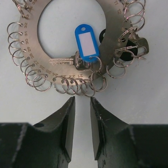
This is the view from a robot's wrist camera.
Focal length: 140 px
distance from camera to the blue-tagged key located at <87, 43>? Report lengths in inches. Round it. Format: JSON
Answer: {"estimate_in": 6}
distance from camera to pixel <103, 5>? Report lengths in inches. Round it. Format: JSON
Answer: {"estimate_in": 6}
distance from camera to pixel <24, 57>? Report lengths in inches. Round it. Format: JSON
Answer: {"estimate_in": 7}
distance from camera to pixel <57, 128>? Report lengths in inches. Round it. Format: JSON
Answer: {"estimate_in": 3}
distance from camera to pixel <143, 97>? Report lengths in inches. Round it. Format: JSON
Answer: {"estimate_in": 6}
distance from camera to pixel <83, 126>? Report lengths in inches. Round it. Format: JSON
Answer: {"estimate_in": 7}
